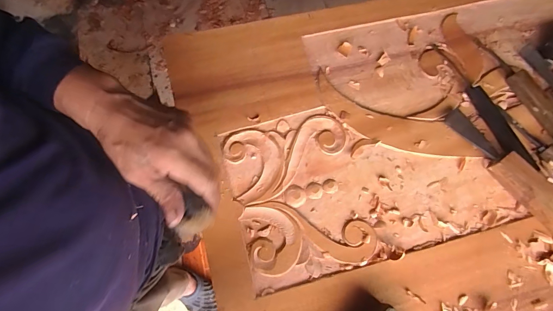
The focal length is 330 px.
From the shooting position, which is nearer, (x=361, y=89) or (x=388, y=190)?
(x=388, y=190)

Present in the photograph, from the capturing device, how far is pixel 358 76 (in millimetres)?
516

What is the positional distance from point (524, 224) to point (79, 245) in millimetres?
536

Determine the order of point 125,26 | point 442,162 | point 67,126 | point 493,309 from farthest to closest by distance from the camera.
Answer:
point 125,26 → point 442,162 → point 493,309 → point 67,126

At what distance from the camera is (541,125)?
488mm

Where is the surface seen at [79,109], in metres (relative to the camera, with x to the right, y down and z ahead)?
(-0.191, -0.045, 0.322)

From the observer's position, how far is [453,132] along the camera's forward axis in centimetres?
48.1

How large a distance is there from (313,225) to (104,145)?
0.266 meters

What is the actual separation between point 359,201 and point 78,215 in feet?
1.085

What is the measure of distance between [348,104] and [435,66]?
16.2 cm

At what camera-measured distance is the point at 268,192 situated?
44.5cm

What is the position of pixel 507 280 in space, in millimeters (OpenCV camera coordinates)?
(301, 163, 414)

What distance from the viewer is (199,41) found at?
1.703 ft

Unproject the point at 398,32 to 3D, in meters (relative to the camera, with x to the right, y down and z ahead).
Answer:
(0.204, -0.205, 0.546)

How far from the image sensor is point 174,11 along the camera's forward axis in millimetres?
1665

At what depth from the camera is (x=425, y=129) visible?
485 mm

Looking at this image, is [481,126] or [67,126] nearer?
[67,126]

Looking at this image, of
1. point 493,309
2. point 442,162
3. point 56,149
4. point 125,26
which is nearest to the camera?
point 56,149

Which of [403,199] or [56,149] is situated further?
[403,199]

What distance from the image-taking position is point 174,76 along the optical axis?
49.7 cm

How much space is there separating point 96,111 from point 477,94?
1.700 feet

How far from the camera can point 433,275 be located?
0.415m

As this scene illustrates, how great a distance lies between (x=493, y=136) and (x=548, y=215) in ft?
0.425
